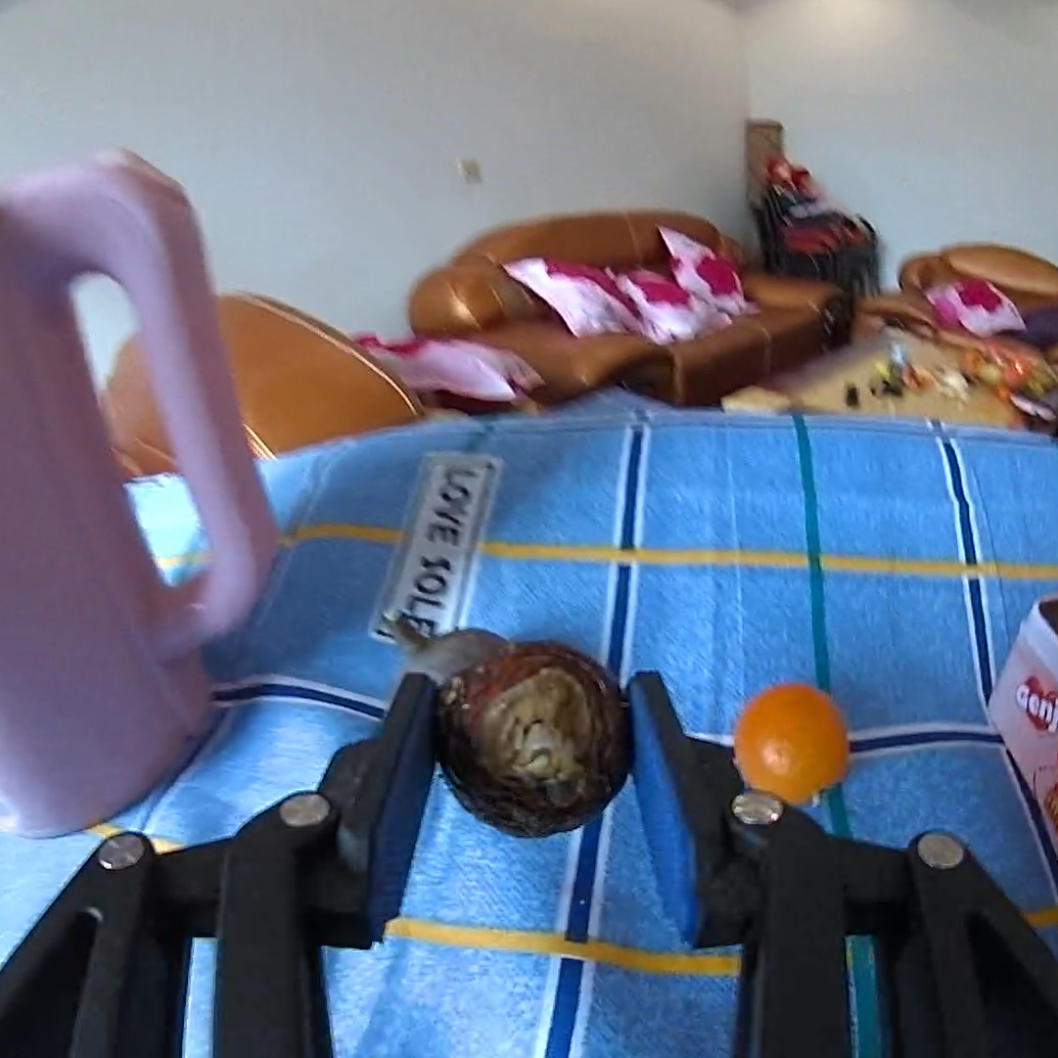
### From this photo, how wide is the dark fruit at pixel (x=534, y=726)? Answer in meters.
About 0.035 m

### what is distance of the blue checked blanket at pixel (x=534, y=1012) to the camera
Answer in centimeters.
About 12.1 cm

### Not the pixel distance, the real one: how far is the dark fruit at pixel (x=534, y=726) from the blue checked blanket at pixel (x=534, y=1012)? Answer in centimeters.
About 8.6 cm

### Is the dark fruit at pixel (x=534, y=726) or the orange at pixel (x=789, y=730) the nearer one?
The dark fruit

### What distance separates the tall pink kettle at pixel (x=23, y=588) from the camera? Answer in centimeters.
About 14.6 cm

